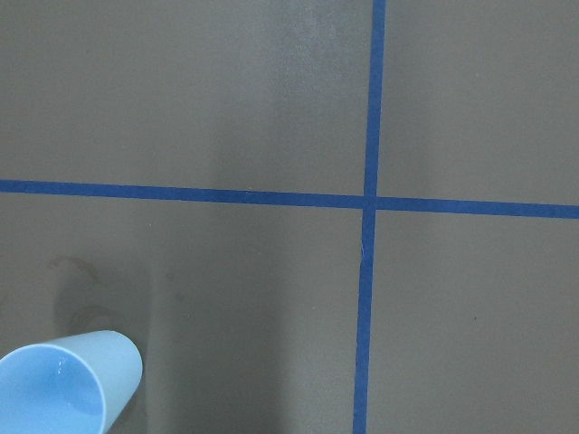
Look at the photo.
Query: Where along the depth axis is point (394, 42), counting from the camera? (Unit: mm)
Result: 324 millimeters
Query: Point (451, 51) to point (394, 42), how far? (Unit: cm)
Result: 4.4 centimeters
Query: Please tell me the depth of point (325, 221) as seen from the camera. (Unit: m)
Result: 0.322 meters
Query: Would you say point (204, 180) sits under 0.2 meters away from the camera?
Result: no
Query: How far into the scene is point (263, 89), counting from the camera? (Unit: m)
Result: 0.326 meters
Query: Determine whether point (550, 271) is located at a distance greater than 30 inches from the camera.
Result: no
